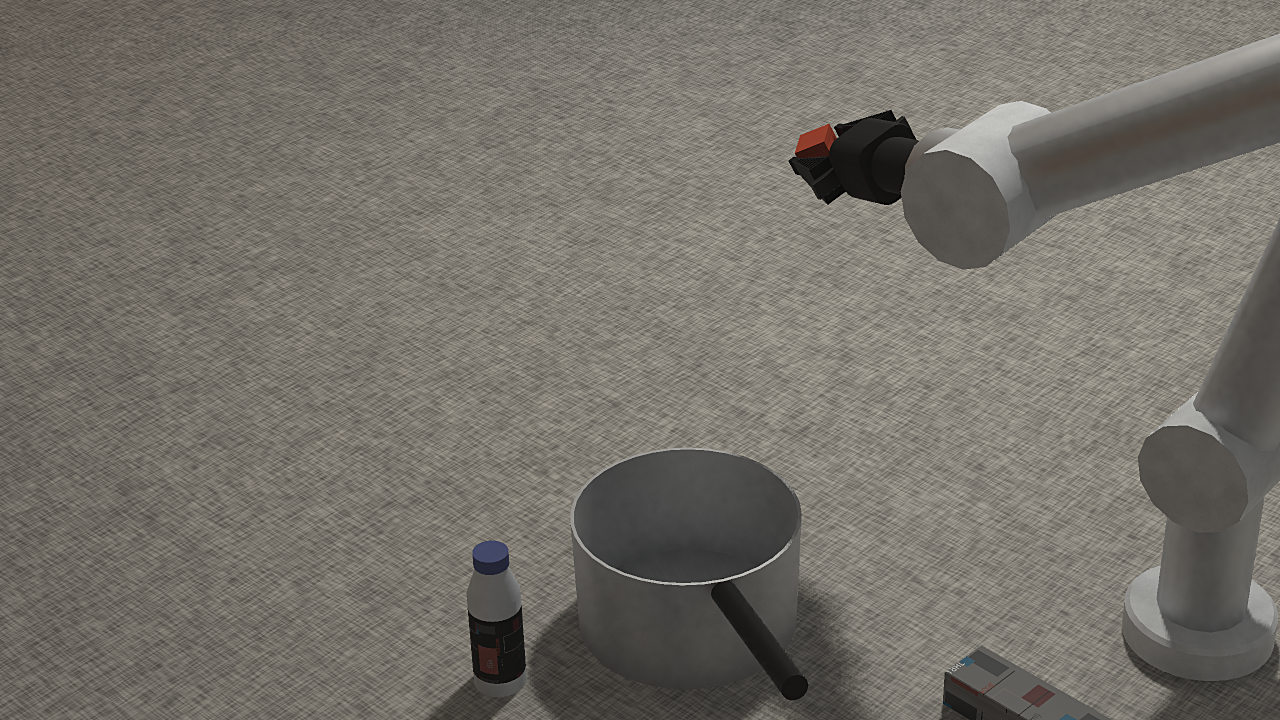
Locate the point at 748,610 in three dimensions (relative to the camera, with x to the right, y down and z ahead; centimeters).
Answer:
(8.7, 20.1, 175.0)

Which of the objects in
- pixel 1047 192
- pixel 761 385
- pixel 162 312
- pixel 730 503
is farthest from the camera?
pixel 162 312

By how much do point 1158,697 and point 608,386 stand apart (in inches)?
27.02

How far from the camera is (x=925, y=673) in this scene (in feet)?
6.132

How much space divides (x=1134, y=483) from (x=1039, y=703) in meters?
0.385

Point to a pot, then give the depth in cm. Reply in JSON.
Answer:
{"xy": [689, 541], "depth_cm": 201.4}

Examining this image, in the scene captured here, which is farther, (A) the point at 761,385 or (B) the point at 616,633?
(A) the point at 761,385

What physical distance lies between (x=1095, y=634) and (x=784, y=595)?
282mm

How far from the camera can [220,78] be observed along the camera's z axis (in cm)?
293.3

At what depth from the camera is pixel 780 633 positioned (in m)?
1.879

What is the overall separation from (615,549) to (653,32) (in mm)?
1214

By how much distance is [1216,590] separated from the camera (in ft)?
5.994

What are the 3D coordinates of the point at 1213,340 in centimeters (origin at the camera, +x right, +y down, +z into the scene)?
(60.9, -2.1, 231.0)

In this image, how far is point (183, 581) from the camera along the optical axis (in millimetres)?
2004

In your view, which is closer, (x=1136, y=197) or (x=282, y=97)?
(x=1136, y=197)

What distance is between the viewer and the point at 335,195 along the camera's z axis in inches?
103.92

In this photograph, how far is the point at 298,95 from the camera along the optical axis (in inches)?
113.46

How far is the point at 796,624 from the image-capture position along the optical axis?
1.929 m
